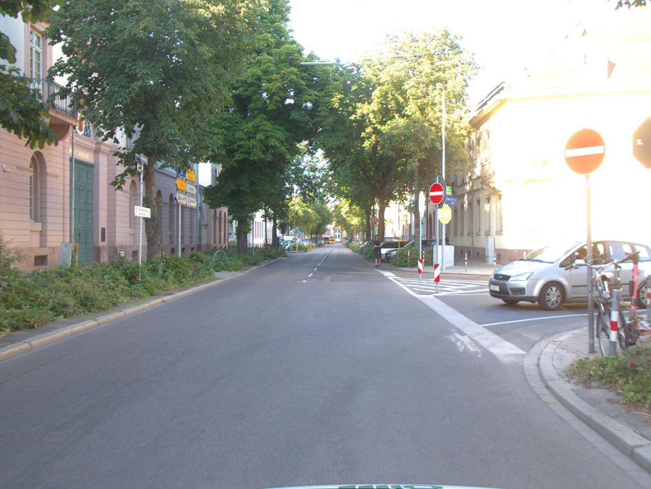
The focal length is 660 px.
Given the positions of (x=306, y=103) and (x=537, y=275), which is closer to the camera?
(x=537, y=275)

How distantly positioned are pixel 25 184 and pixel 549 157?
23743mm

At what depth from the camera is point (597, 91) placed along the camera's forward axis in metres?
31.7

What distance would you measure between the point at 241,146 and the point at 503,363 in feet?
92.6

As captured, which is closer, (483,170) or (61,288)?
(61,288)

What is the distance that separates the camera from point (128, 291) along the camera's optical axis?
16.6 meters

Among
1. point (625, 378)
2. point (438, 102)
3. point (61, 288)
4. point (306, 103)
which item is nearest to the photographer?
point (625, 378)

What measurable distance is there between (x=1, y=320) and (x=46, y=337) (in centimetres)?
71

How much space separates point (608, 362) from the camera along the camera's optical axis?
6.67 metres

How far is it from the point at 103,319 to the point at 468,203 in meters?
34.1

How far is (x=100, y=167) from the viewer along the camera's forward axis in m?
31.6

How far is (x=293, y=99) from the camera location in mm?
35436

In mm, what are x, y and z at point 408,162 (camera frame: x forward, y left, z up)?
(33233, -4227, 3971)

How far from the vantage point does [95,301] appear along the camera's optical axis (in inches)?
541

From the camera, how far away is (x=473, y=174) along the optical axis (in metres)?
41.7

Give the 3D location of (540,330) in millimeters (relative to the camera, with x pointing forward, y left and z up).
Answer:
(10734, -3550, -1356)

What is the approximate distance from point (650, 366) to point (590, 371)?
3.12 ft

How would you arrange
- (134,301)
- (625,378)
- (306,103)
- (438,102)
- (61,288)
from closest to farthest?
(625,378) → (61,288) → (134,301) → (438,102) → (306,103)

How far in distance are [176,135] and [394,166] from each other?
21991mm

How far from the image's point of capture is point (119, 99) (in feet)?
59.1

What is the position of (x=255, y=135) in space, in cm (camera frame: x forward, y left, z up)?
(3436, 362, 541)

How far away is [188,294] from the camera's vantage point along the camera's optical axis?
19548 mm

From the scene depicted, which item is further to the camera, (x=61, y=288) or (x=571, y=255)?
(x=571, y=255)
